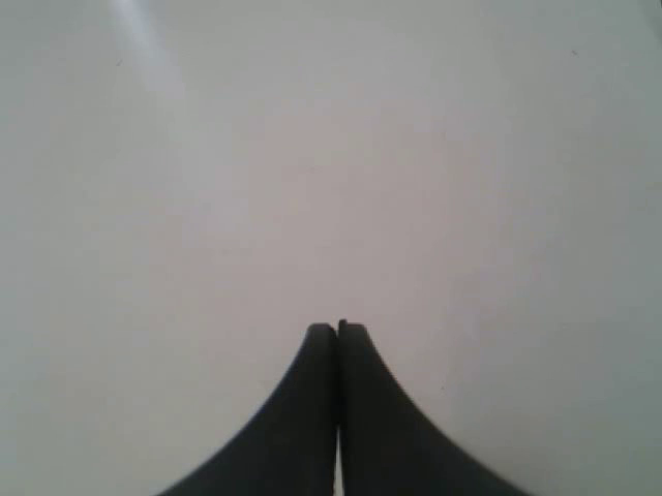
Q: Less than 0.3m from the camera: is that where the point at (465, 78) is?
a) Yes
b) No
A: b)
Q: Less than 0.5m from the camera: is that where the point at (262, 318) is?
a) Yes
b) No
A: a)
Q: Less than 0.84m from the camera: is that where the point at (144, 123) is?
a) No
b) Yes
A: b)
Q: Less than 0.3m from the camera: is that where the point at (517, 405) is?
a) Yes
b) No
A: a)
